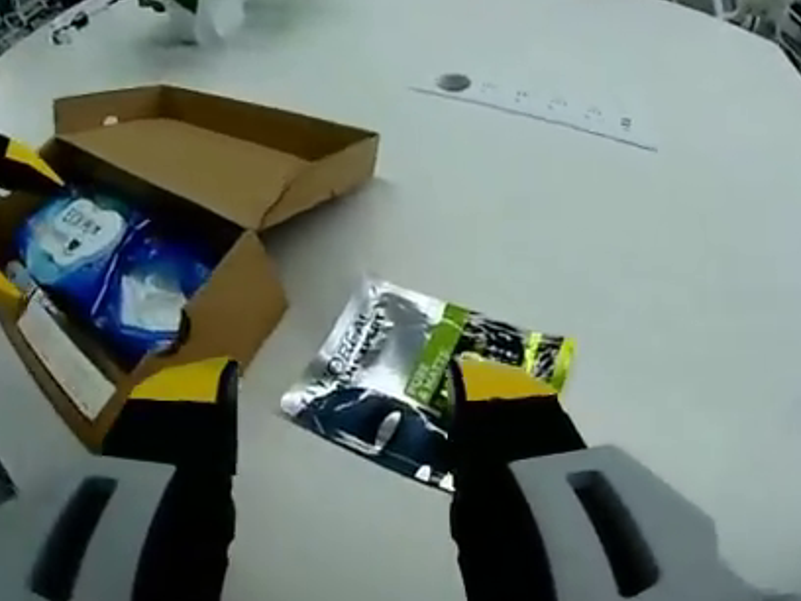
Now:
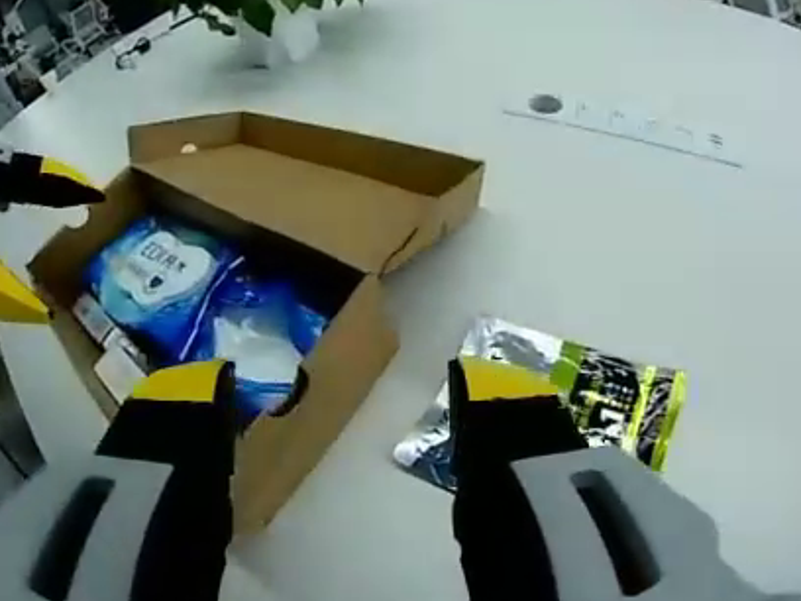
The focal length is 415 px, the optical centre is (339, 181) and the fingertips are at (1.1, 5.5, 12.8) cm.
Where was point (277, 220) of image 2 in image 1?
[178, 184]
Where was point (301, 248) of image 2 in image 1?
[198, 209]
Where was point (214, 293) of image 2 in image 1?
[122, 253]
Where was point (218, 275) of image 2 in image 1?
[126, 236]
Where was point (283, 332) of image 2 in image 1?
[178, 287]
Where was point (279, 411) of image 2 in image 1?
[165, 353]
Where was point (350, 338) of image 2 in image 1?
[234, 291]
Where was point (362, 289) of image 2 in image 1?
[241, 244]
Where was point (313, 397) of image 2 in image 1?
[197, 342]
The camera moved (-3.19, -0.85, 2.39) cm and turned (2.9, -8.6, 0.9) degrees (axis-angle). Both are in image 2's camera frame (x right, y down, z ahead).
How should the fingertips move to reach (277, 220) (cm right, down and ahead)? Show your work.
Same point in image 1: (178, 184)
Lens distortion: too large to triangulate
Estimated depth ≈ 27.0 cm
Right of the camera = (x - centre x) × depth / focal length = (277 - 339) × 27.0 / 415 = -4.0 cm
Down from the camera = (y - centre y) × depth / focal length = (220 - 181) × 27.0 / 415 = 2.5 cm
Offset = (right, down, depth) - fingertips = (-4.0, 2.5, 27.0) - (1.1, 5.5, 12.8) = (-5.1, -3.0, 14.2) cm
Between the fingers? no
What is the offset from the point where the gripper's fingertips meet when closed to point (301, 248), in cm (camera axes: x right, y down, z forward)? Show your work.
Same point in image 1: (198, 209)
Lens distortion: too large to triangulate
Estimated depth ≈ 24.5 cm
Right of the camera = (x - centre x) × depth / focal length = (301 - 339) × 24.5 / 415 = -2.2 cm
Down from the camera = (y - centre y) × depth / focal length = (248 - 181) × 24.5 / 415 = 4.0 cm
Offset = (right, down, depth) - fingertips = (-2.2, 4.0, 24.5) - (1.1, 5.5, 12.8) = (-3.3, -1.5, 11.7) cm
Between the fingers? no
